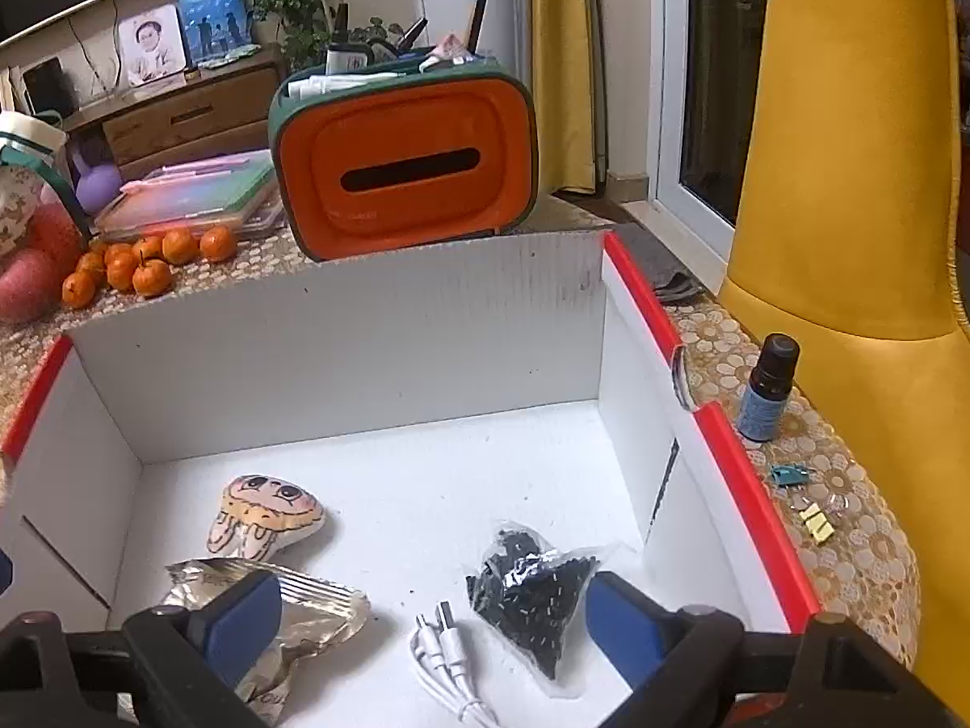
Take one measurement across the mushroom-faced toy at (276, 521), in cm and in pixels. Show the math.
Real size ≈ 5.0 cm
Edge pixels: (218, 510), (318, 530)
Size in pixels = √((318 − 218)² + (530 − 510)²) = 102 px
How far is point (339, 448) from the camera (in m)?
0.33
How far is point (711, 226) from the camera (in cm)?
128.1
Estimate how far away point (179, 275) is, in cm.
51.4
